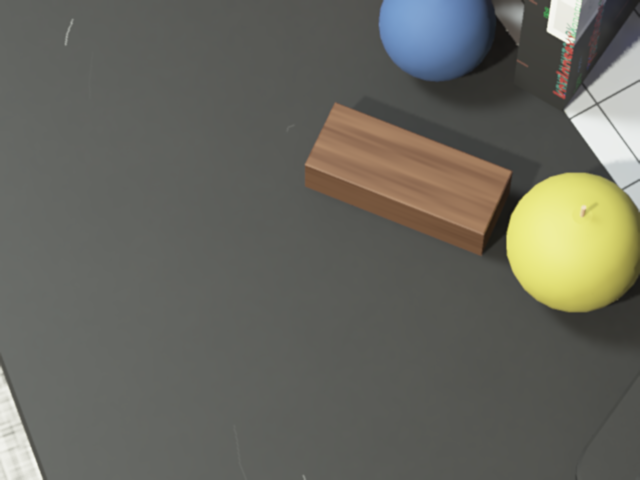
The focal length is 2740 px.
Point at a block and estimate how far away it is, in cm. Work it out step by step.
Location: (408, 178)
Opposite edges: (316, 142), (499, 214)
Span in the image = √((499 - 316)² + (214 - 142)²) = 197 px
True span ≈ 11.0 cm
Depth = focal length · true span / span in the image = 2740 · 11.0 / 197 = 153.0 cm
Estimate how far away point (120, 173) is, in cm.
155.9
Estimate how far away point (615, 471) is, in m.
1.473
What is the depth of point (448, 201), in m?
1.519
